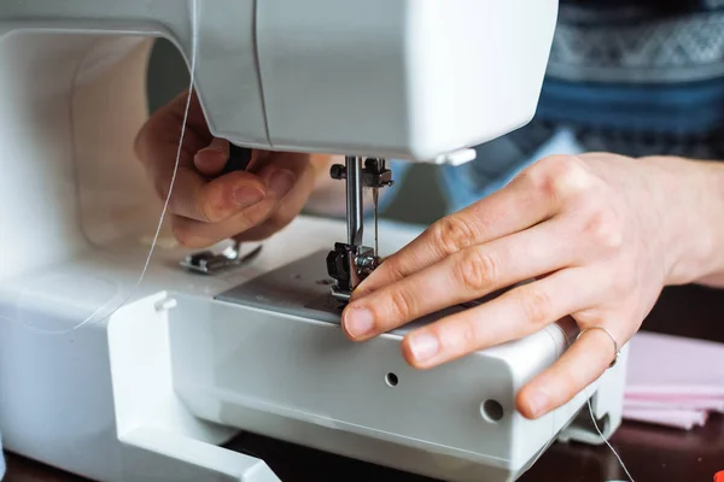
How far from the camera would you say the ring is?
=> 51.0 centimetres
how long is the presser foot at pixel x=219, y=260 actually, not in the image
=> 3.6 centimetres
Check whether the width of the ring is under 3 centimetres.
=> Yes
